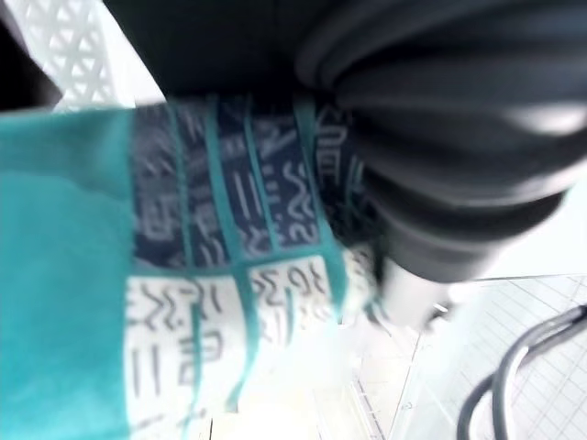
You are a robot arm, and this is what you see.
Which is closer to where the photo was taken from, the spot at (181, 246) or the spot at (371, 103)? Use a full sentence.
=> Between the spot at (181, 246) and the spot at (371, 103), the one more in the foreground is the spot at (371, 103).
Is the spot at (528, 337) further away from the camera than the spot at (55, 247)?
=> yes
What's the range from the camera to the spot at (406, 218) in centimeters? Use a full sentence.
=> The camera sees the spot at (406, 218) at a depth of 7.5 cm.
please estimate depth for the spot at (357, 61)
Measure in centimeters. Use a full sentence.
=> The camera depth at the spot at (357, 61) is 6.4 cm.
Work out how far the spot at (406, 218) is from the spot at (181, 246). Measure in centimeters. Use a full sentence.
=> The Euclidean distance from the spot at (406, 218) to the spot at (181, 246) measures 6.4 cm.
